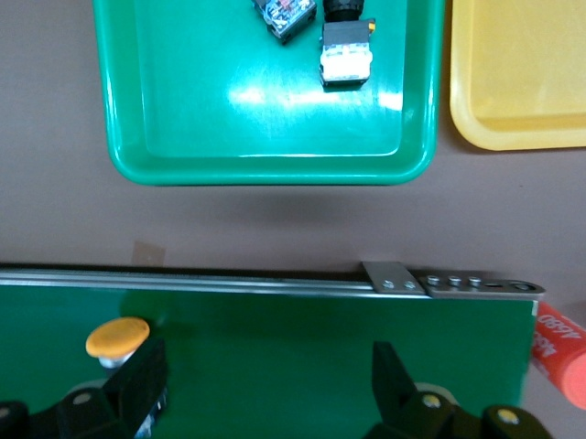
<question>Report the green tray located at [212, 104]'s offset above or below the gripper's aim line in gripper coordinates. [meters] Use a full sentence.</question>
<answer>The TCP, moving up or down in the end effector's frame to center on the green tray located at [212, 104], needs to go 0.140 m up.</answer>
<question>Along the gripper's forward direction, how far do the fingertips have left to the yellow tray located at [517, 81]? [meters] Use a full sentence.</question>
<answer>To be level with the yellow tray located at [517, 81], the gripper must still advance 0.125 m.</answer>
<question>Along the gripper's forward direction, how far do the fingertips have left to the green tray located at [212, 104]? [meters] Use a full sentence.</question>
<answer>To be level with the green tray located at [212, 104], the gripper must still advance 0.143 m.</answer>
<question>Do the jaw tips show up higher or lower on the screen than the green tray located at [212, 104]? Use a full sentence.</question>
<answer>In the photo, the jaw tips appear lower than the green tray located at [212, 104].</answer>
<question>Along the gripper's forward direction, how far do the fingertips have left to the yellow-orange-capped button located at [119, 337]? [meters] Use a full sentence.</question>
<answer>To be level with the yellow-orange-capped button located at [119, 337], the gripper must still advance 0.073 m.</answer>
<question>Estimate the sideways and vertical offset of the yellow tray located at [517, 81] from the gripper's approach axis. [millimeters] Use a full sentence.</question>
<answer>The alignment correction needed for the yellow tray located at [517, 81] in the gripper frame is 184 mm right and 154 mm up.</answer>
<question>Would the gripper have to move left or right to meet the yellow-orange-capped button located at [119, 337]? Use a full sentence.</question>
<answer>Measured against the claw, the yellow-orange-capped button located at [119, 337] lies left.</answer>
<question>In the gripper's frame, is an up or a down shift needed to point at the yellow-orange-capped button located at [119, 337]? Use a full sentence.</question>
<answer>In gripper coordinates, the vertical direction toward the yellow-orange-capped button located at [119, 337] is down.</answer>
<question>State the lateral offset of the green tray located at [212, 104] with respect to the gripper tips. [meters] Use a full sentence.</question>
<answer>The lateral offset of the green tray located at [212, 104] from the gripper fingertips is 0.055 m left.</answer>
